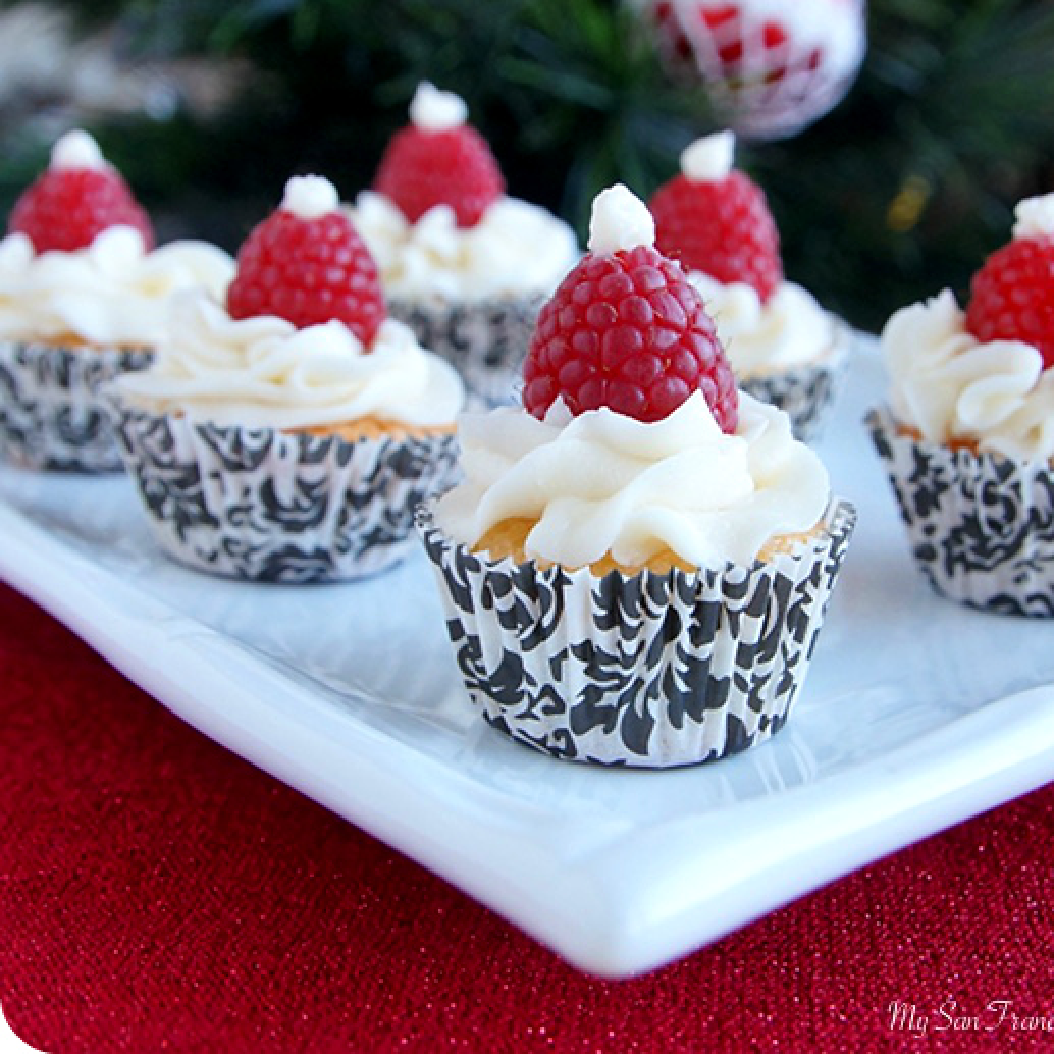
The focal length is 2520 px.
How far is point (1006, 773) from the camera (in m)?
0.25
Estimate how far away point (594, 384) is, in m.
0.27
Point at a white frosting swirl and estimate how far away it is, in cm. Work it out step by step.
Location: (637, 484)
Edges: (449, 492), (828, 484)
Span in the image = √((828 - 449)² + (492 - 484)²) = 379 px
Real span ≈ 4.0 cm
Depth = focal length × real span / span in the image = 2520 × 4.0 / 379 = 26.6 cm
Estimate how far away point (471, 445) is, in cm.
27.7
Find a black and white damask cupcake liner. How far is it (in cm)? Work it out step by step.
Location: (637, 647)
Edges: (457, 651), (816, 639)
Span in the image = √((816 - 457)² + (651 - 639)²) = 359 px
Real span ≈ 3.8 cm
Depth = focal length × real span / span in the image = 2520 × 3.8 / 359 = 26.7 cm
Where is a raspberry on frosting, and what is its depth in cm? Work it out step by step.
Location: (626, 329)
Edges: (594, 202), (655, 420)
Span in the image = √((655 - 594)² + (420 - 202)²) = 226 px
Real span ≈ 2.4 cm
Depth = focal length × real span / span in the image = 2520 × 2.4 / 226 = 26.8 cm
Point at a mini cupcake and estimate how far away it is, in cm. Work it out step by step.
Location: (635, 529)
Edges: (618, 186), (647, 765)
Span in the image = √((647 - 618)² + (765 - 186)²) = 580 px
Real span ≈ 6.1 cm
Depth = focal length × real span / span in the image = 2520 × 6.1 / 580 = 26.5 cm
